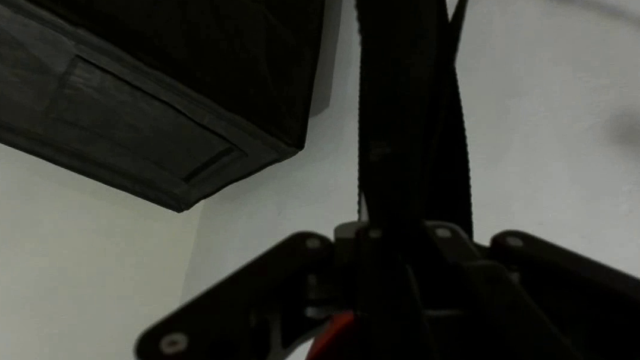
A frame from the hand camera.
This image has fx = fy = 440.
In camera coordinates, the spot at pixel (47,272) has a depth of 42.9 in.
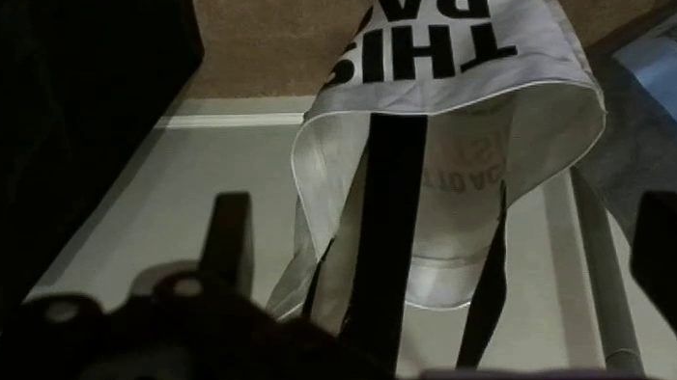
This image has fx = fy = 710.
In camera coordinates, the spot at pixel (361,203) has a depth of 13.1 in.
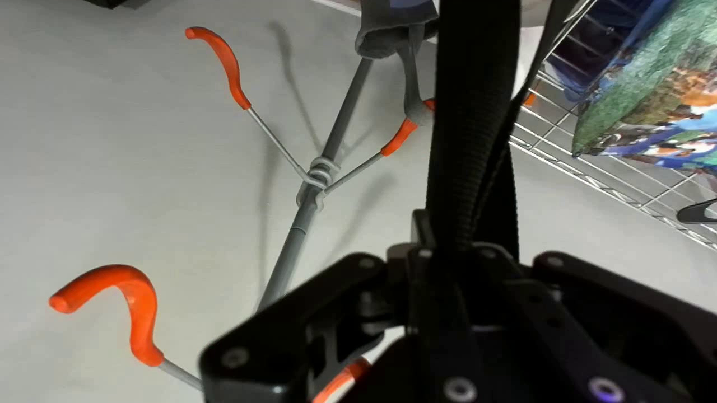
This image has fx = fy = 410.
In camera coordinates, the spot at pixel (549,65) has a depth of 30.7 in.
